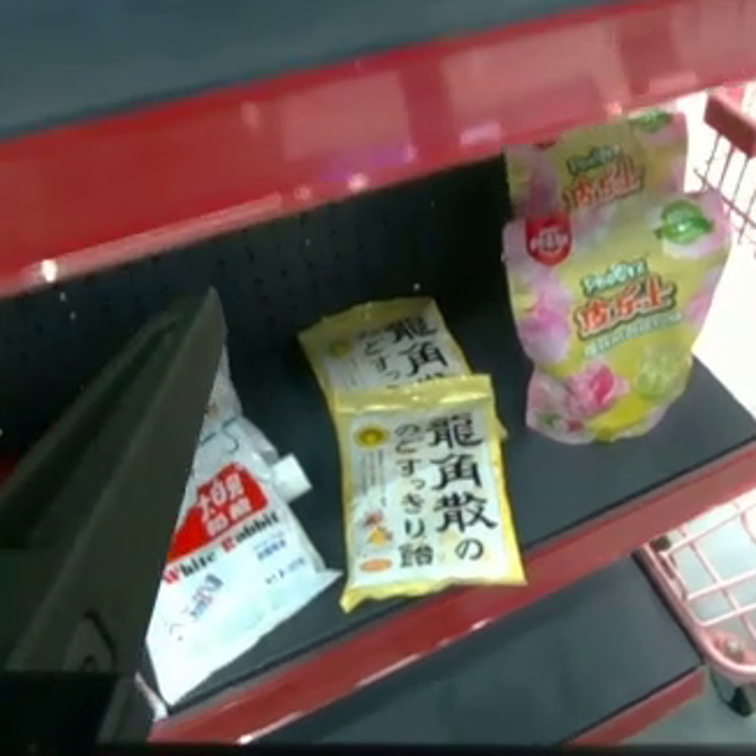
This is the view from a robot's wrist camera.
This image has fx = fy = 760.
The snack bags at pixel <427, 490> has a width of 122 millimetres.
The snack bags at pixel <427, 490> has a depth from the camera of 583 millimetres.
